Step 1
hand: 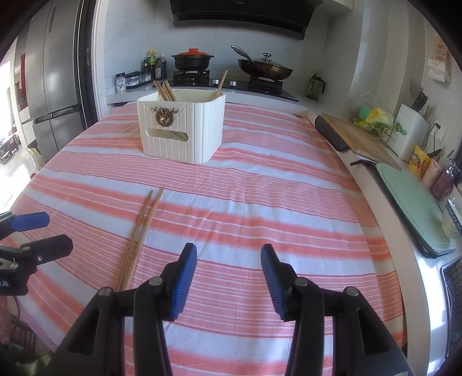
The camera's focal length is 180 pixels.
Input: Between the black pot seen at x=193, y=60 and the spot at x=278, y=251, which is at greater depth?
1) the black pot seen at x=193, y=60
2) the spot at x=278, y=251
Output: 1) the black pot seen at x=193, y=60
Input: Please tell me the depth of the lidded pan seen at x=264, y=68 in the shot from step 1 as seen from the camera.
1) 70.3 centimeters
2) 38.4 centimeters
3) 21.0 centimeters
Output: 1) 70.3 centimeters
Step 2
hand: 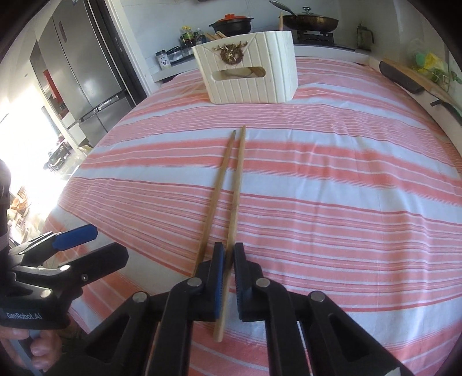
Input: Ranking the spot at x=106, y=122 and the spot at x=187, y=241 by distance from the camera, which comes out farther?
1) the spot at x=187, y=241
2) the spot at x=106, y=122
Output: 2) the spot at x=106, y=122
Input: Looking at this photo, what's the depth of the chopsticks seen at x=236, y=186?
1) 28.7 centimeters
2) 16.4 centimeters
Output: 2) 16.4 centimeters
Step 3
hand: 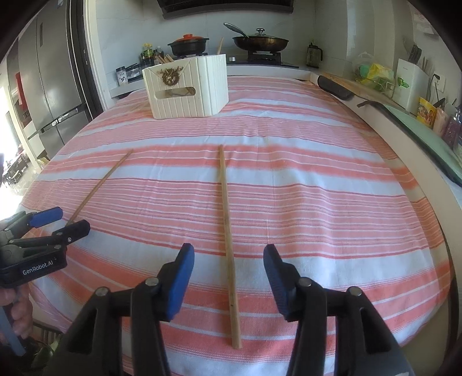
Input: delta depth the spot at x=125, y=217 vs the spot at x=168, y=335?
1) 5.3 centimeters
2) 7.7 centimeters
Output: 2) 7.7 centimeters
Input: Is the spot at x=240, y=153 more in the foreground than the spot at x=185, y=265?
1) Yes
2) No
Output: 2) No
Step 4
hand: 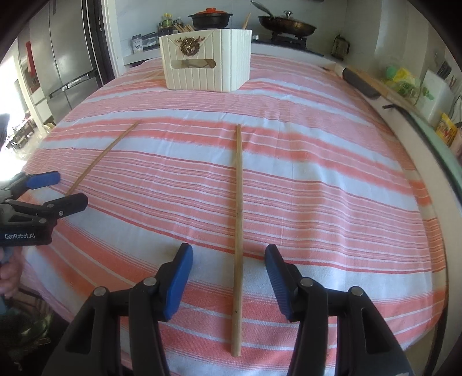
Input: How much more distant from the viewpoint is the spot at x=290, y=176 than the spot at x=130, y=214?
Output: 2.6 centimeters
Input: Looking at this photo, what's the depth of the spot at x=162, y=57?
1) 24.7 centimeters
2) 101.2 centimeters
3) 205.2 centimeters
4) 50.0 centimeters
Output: 1) 24.7 centimeters
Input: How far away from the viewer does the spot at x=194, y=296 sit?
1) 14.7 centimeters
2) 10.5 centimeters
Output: 2) 10.5 centimeters
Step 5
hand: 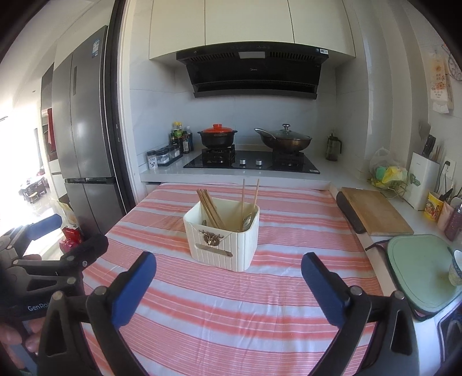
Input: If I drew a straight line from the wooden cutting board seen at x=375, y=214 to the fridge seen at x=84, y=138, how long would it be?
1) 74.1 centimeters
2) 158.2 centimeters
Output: 2) 158.2 centimeters
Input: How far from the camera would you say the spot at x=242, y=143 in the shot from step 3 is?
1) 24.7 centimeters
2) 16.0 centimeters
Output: 1) 24.7 centimeters
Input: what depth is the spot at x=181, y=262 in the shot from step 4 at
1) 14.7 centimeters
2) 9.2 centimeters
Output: 2) 9.2 centimeters
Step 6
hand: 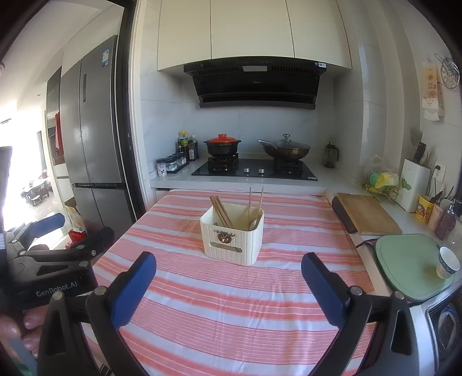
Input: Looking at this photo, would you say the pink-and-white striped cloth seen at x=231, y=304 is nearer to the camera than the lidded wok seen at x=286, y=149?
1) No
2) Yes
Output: 2) Yes
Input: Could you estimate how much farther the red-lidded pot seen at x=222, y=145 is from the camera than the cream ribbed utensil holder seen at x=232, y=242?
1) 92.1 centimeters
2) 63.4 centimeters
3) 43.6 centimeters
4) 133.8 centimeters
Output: 2) 63.4 centimeters
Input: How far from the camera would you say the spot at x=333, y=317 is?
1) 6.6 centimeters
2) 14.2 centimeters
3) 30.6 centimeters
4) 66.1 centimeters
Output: 1) 6.6 centimeters
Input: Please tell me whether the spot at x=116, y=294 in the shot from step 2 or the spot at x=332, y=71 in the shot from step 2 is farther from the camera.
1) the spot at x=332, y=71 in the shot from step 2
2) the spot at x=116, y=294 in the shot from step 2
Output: 1) the spot at x=332, y=71 in the shot from step 2
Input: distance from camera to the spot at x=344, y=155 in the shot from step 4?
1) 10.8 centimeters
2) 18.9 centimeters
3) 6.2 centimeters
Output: 2) 18.9 centimeters
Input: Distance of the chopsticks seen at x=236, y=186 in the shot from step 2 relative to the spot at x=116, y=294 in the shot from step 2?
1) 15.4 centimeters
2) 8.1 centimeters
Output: 1) 15.4 centimeters
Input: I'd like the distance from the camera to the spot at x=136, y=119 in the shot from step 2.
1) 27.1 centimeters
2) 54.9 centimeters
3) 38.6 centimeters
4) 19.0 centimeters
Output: 3) 38.6 centimeters
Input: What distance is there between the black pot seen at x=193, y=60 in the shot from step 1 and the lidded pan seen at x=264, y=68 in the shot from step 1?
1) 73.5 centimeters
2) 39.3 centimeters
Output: 2) 39.3 centimeters
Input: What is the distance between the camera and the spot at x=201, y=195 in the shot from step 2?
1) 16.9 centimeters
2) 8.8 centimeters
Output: 1) 16.9 centimeters
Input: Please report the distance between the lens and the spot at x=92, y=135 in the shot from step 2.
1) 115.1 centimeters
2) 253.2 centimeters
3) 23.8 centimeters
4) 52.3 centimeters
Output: 1) 115.1 centimeters
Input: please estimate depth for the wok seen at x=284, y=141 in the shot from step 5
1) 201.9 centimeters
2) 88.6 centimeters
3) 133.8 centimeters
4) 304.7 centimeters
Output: 2) 88.6 centimeters
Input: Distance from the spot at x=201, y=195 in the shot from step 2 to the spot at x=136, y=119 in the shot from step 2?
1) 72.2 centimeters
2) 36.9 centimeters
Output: 2) 36.9 centimeters
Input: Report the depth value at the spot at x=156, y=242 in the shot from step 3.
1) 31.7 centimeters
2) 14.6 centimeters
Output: 2) 14.6 centimeters
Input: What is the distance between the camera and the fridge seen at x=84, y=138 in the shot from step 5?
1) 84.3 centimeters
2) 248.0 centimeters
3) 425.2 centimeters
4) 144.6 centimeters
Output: 1) 84.3 centimeters
